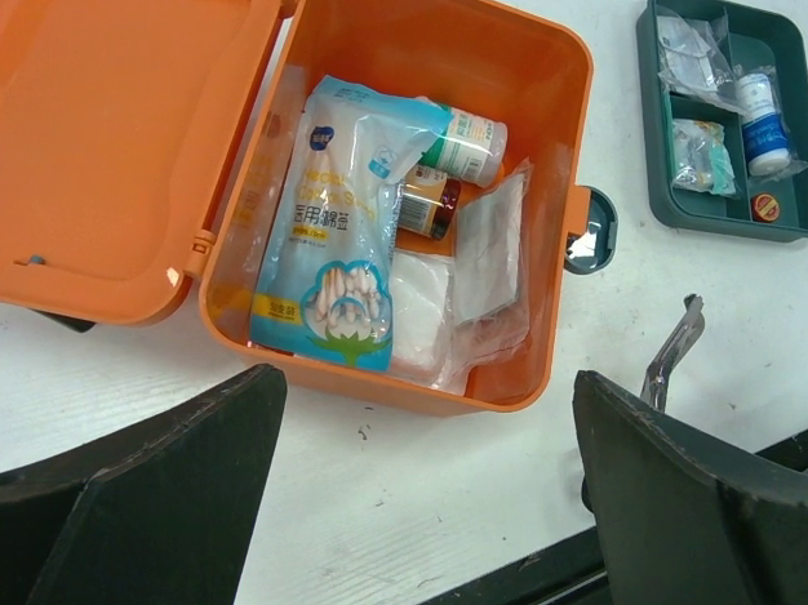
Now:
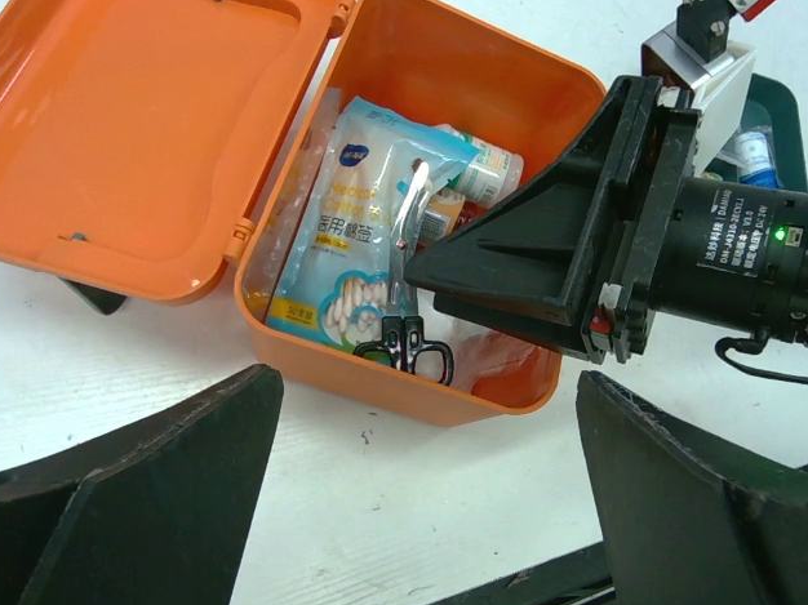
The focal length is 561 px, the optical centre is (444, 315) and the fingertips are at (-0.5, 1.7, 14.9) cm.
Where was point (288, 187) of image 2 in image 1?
[261, 178]
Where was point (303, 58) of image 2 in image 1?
[255, 45]
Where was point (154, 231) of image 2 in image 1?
[115, 247]
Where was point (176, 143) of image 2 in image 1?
[130, 149]
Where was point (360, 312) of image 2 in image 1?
[345, 303]
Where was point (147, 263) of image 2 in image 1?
[110, 283]
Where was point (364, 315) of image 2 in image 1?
[350, 306]
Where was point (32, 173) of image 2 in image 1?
out of view
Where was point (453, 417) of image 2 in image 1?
[450, 408]
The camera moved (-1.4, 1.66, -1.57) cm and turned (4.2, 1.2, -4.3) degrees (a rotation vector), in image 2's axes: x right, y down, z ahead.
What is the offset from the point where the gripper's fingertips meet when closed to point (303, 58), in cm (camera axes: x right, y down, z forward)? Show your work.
Same point in image 1: (255, 45)
Lens distortion: small
Corrected for the turn = (255, 45) rotated by (-4.2, -1.2, 4.3) degrees = (267, 79)
Parallax in x = 267 - 303 = -36 px
Pixels from centre = 267 - 444 = -177 px
Depth = (focal length * move right - pixels from centre * move ahead) / parallax = (561 * (-1.4) - (-177) * (-1.57)) / (-36) = (-785.4 - 277.89) / (-36) = -1063.29 / (-36) = 29.5 cm
Right of the camera ≈ -7.5 cm
Down from the camera ≈ -13.6 cm
Offset = (right, down, depth) - fingertips = (-7.5, -13.6, 29.5) - (-0.5, 1.7, 14.9) = (-7.0, -15.3, 14.6) cm
Would the fingertips close on that exact spot? no
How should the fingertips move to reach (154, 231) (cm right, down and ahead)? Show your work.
Same point in image 1: (115, 247)
Lens distortion: small
Corrected for the turn = (115, 247) rotated by (-4.2, -1.2, 4.3) degrees = (106, 263)
Parallax in x = 106 - 154 = -48 px
Pixels from centre = 106 - 444 = -338 px
Depth = (focal length * move right - pixels from centre * move ahead) / parallax = (561 * (-1.4) - (-338) * (-1.57)) / (-48) = (-785.4 - 530.66) / (-48) = -1316.06 / (-48) = 27.4 cm
Right of the camera ≈ -14.3 cm
Down from the camera ≈ -4.2 cm
Offset = (right, down, depth) - fingertips = (-14.3, -4.2, 27.4) - (-0.5, 1.7, 14.9) = (-13.8, -5.9, 12.5) cm
Would the fingertips close on that exact spot? no
